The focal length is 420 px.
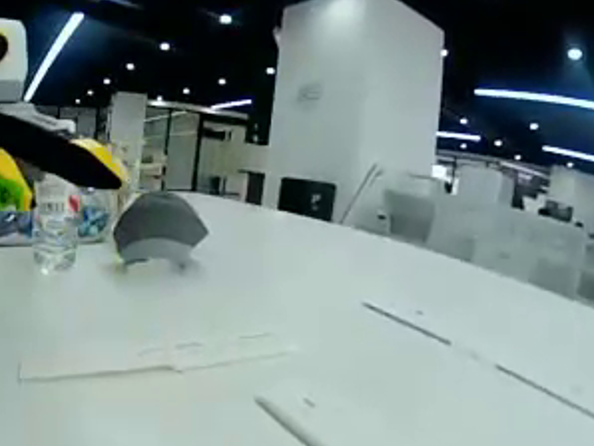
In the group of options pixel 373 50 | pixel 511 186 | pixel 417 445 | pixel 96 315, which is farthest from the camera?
pixel 373 50

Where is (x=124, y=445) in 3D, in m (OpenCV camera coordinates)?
(-0.080, 0.104, 0.167)

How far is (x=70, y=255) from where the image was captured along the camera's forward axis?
0.431 metres

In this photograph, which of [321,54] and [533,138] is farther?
[533,138]

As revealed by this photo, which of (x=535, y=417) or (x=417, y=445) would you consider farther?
(x=535, y=417)

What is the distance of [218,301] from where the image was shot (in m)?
0.409

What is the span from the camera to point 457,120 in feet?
17.759

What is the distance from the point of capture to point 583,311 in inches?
28.74

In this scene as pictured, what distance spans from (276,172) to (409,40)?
1523mm

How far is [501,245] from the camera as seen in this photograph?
3.445ft

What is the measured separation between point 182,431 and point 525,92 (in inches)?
202.16

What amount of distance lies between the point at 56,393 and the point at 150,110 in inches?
216.54

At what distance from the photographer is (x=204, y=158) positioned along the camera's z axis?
17.115ft

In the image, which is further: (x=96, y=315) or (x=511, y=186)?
(x=511, y=186)

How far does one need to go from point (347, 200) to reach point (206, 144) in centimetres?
289.6

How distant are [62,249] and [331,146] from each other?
2671mm

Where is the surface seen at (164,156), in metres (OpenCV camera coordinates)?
(-1.612, -0.872, 5.051)

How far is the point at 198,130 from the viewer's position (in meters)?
5.155

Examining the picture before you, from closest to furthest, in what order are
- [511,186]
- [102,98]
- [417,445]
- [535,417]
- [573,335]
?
[417,445], [535,417], [573,335], [511,186], [102,98]

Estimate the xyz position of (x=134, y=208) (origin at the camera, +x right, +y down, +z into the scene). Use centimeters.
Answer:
(-18.4, -2.1, 46.0)

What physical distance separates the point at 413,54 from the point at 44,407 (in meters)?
3.367

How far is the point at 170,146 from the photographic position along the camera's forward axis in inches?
201.96

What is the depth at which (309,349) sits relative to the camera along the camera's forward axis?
32.6 centimetres
